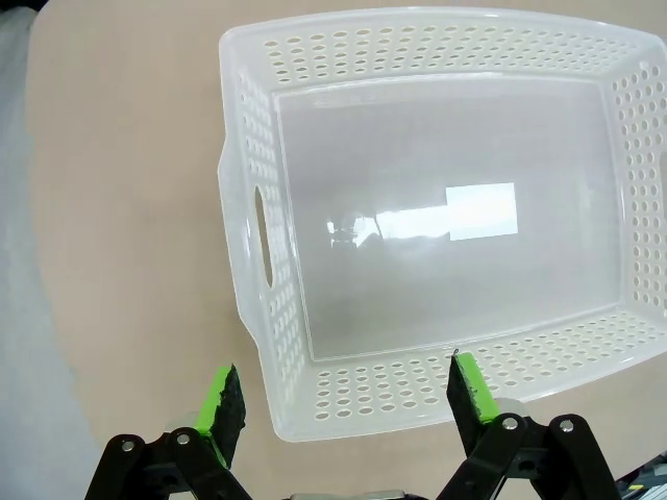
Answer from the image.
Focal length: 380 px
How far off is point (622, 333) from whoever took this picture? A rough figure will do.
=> roughly 8 in
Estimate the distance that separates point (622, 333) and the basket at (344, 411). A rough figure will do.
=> roughly 8 in
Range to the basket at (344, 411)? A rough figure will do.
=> roughly 8 in
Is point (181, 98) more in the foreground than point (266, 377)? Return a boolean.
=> false
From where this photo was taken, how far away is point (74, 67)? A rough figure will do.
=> roughly 9 in
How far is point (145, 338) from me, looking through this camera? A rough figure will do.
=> roughly 10 in
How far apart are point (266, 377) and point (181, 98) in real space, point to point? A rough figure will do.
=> roughly 8 in
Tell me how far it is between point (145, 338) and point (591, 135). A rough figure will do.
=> roughly 15 in
